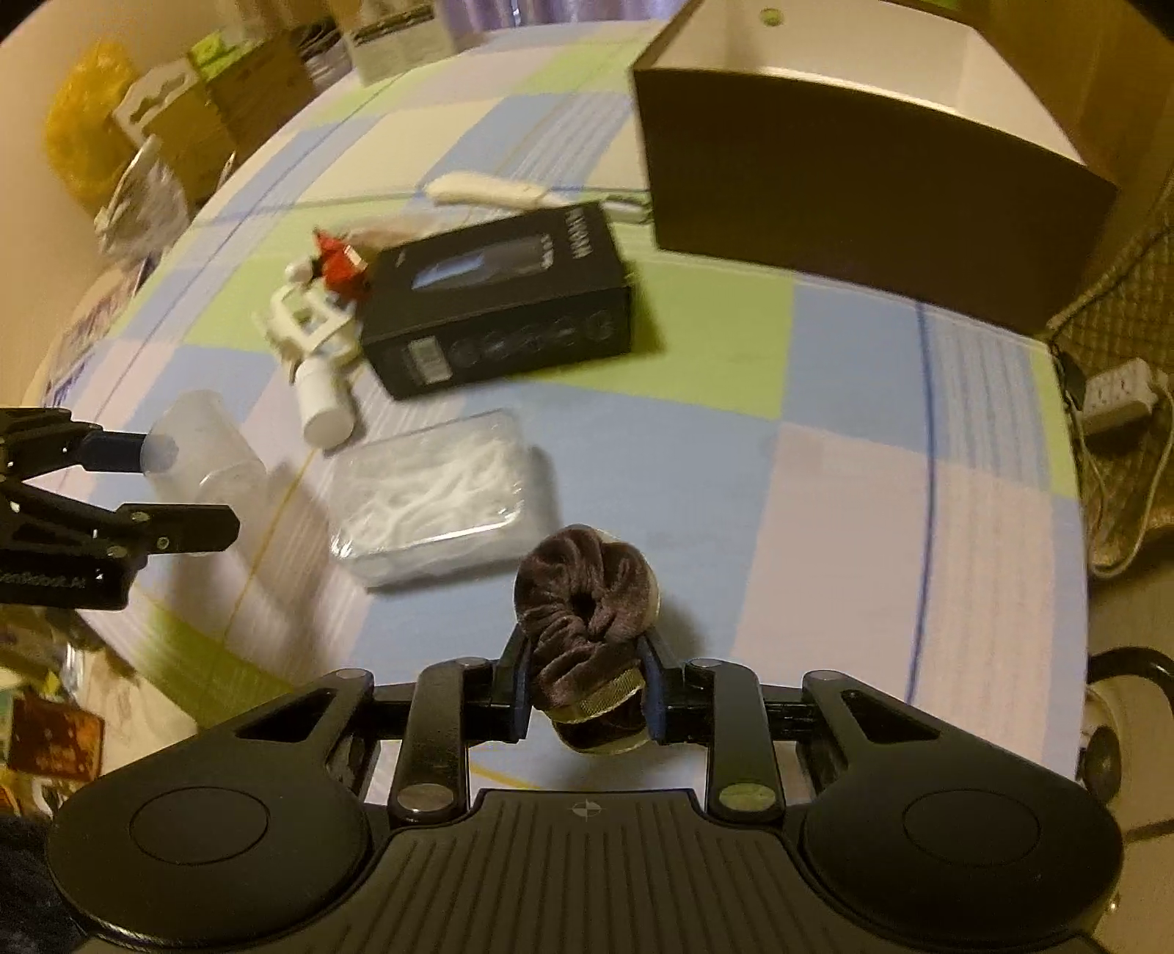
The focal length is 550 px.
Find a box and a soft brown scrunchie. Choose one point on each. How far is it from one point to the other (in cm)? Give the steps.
Box: pixel (523, 293), depth ≈ 23.2 cm
Soft brown scrunchie: pixel (580, 591), depth ≈ 13.7 cm
Gap in the image plane ≈ 12.0 cm
Depth gap = 23.2 − 13.7 = 9.5 cm
Total distance = √(gap in the image plane² + depth gap²) = √(12.0² + 9.5²) = 15.3 cm
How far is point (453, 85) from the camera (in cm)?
47.5
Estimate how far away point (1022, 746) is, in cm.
15.3
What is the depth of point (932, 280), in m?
0.238
